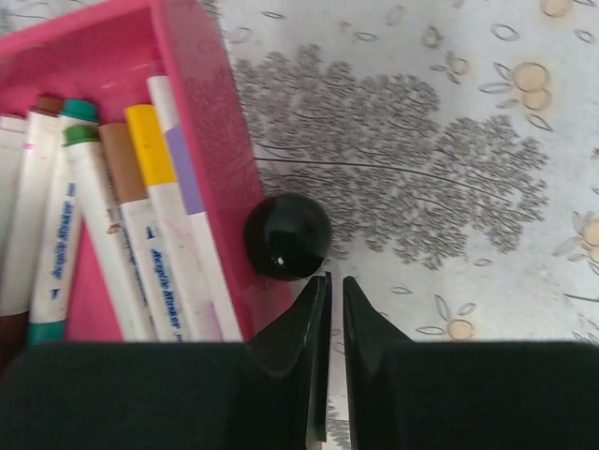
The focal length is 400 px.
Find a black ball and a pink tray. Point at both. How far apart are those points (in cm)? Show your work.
Black ball: pixel (287, 232), depth ≈ 12.7 cm
Pink tray: pixel (89, 55), depth ≈ 13.3 cm
Gap in the image plane ≈ 9.0 cm
Depth gap = 13.3 - 12.7 = 0.6 cm
Distance = √(gap in the image plane² + depth gap²) = √(9.0² + 0.6²) = 9.0 cm
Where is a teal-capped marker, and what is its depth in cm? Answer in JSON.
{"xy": [78, 122], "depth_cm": 13.1}
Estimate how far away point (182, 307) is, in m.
0.130
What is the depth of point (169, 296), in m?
0.130
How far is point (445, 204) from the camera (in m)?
0.151
